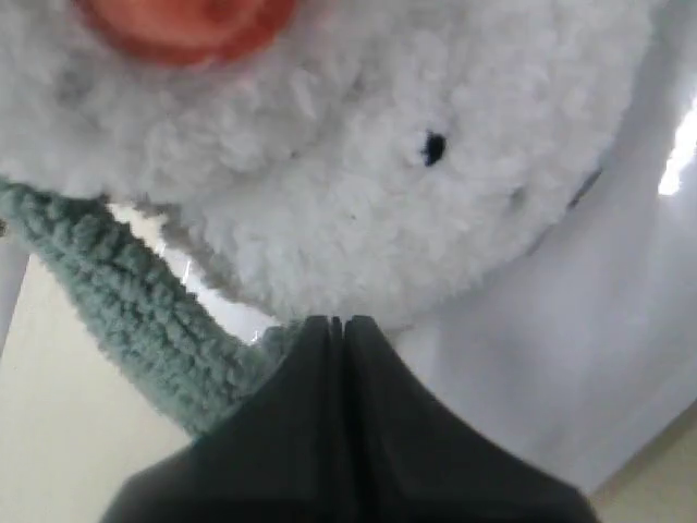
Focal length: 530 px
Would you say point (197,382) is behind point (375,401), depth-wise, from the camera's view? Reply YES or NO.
YES
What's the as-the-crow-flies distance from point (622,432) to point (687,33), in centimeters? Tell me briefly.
From point (622,432) to point (687,33) it is 11.3 centimeters.
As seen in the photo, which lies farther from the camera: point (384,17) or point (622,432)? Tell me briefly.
Between point (384,17) and point (622,432), the object deeper in the scene is point (622,432).
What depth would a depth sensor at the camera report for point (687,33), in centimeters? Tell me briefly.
The camera is separated from point (687,33) by 15.5 centimeters.
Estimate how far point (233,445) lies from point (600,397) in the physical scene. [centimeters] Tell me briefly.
The estimated distance from point (233,445) to point (600,397) is 11.8 centimeters.
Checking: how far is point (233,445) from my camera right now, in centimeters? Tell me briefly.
Point (233,445) is at a depth of 6.5 centimeters.
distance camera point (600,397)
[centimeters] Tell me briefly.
The camera sees point (600,397) at a depth of 14.7 centimeters.
